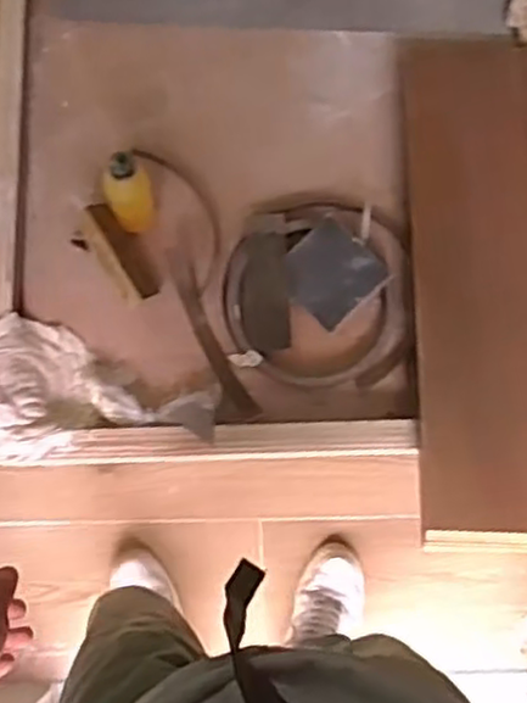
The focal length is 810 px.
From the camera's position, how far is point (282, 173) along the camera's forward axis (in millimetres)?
1072

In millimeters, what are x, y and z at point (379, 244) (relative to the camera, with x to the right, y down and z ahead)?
(154, -143, 1081)

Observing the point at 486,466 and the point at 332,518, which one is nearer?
the point at 486,466

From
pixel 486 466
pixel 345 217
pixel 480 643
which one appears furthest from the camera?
pixel 480 643

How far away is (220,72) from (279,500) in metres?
0.706

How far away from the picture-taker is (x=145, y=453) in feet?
3.325

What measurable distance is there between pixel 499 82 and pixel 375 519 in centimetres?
72.1

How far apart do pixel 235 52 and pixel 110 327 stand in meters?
0.409

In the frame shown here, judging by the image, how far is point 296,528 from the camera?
4.525ft

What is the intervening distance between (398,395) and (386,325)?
0.090m

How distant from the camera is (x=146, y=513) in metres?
1.380

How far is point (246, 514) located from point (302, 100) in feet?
2.258

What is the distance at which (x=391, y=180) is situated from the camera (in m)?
1.071

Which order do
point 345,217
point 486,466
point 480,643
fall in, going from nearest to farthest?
point 486,466 < point 345,217 < point 480,643

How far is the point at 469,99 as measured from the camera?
3.268ft

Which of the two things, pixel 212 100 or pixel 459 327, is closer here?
pixel 459 327

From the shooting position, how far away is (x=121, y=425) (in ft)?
3.351

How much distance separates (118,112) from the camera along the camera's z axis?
42.82 inches

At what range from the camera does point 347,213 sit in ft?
3.482

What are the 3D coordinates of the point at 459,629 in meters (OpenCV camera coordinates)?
(0.311, 0.439, 1.355)

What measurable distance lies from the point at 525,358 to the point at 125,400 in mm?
484

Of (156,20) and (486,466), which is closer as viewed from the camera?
(486,466)

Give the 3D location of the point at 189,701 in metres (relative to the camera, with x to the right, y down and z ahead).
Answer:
(-0.044, 0.204, 0.497)
